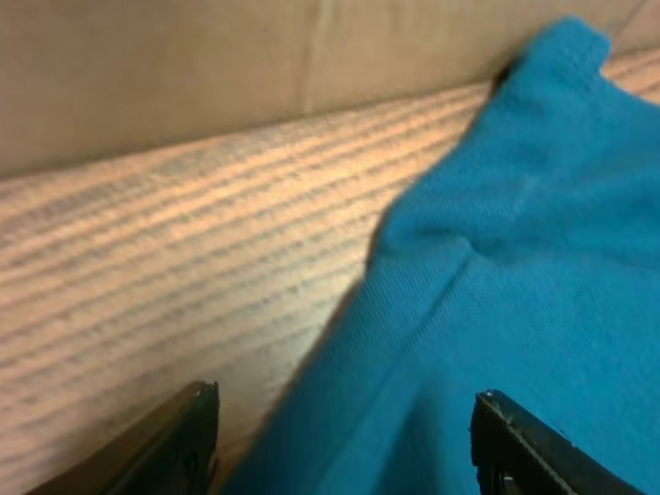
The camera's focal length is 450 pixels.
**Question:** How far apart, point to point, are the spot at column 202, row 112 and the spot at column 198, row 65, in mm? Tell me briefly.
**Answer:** 20 millimeters

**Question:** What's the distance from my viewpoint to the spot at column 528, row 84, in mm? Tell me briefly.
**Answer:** Its depth is about 157 millimeters.

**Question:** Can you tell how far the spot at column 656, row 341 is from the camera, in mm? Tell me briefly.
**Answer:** Maybe 134 millimeters.

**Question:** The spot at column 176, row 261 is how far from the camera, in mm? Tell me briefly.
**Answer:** Close to 144 millimeters.

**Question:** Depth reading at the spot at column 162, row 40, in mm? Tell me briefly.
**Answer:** Somewhere near 120 millimeters.

